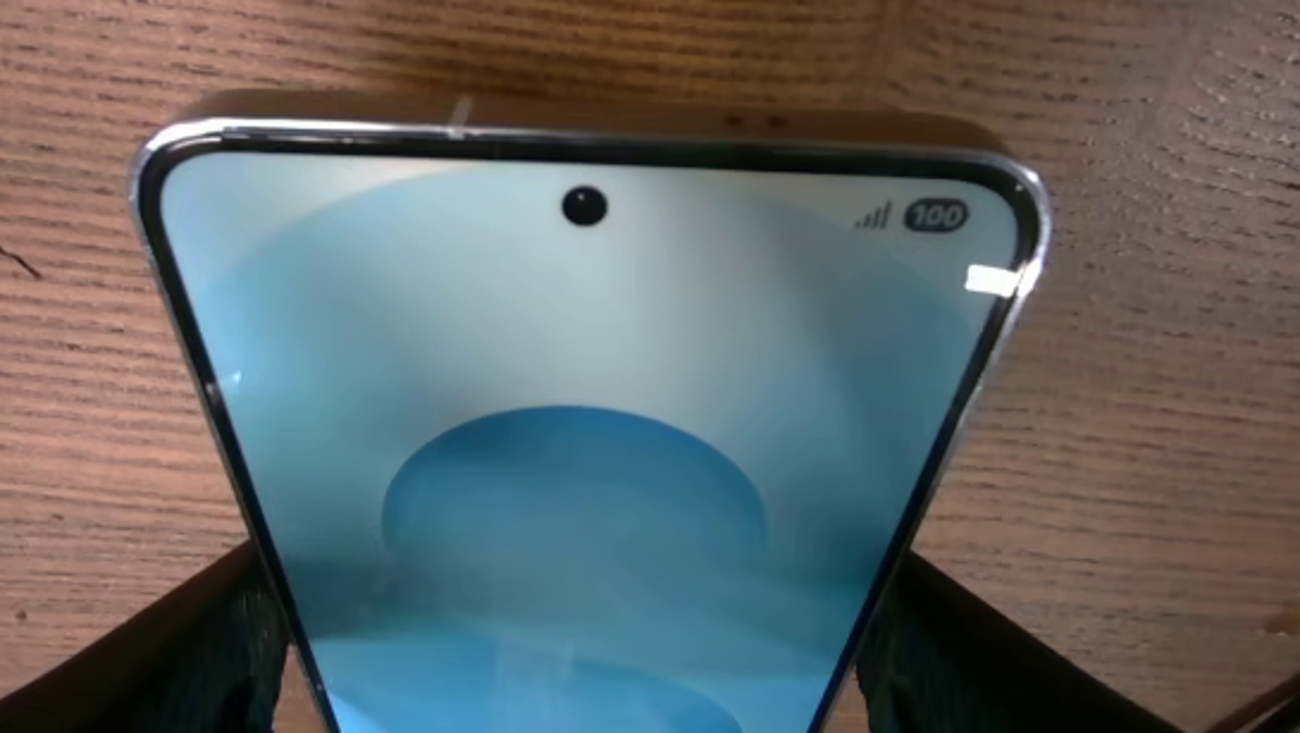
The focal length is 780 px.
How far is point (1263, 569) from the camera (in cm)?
12.9
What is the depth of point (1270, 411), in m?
0.12
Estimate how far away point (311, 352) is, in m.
0.07
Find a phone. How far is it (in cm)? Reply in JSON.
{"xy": [590, 337], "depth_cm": 6.7}
